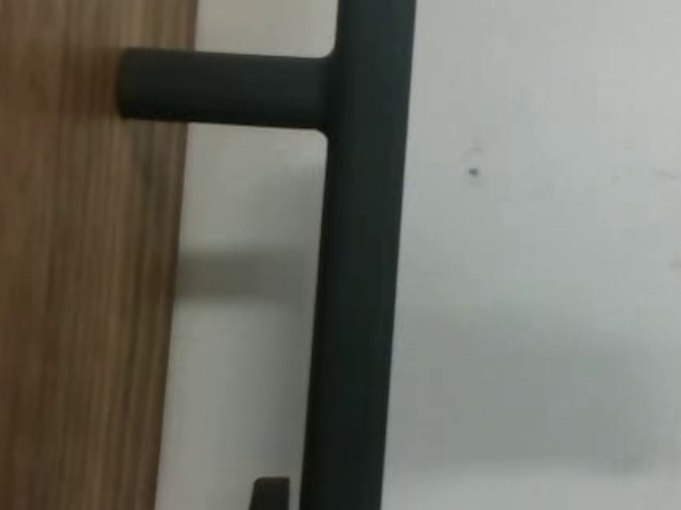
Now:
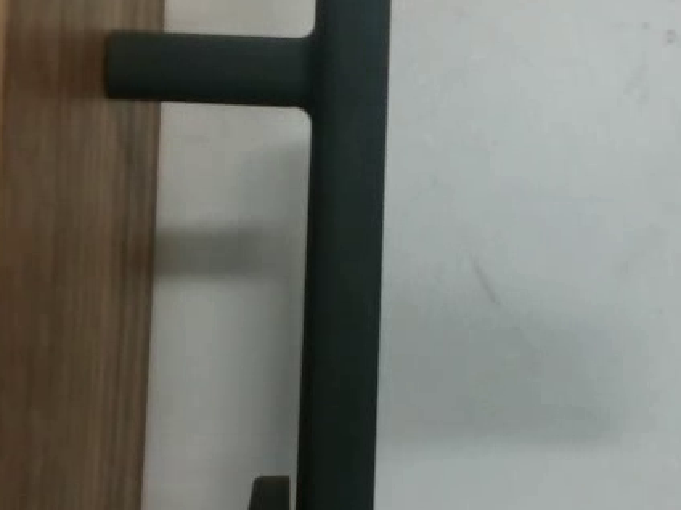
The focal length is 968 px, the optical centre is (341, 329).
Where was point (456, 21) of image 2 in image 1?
out of view
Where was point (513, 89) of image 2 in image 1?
out of view
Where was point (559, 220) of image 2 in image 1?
out of view
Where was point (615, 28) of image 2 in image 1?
out of view
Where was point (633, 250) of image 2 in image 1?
out of view
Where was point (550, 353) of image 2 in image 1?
out of view
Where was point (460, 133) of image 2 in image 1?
out of view
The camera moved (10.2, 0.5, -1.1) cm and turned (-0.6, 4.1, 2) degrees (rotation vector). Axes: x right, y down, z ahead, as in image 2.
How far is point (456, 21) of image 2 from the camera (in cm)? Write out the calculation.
In image 1: out of view, so can't triangulate
Depth ~ 26.4 cm
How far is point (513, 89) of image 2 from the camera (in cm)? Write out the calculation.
In image 1: out of view, so can't triangulate
Depth ~ 26.3 cm
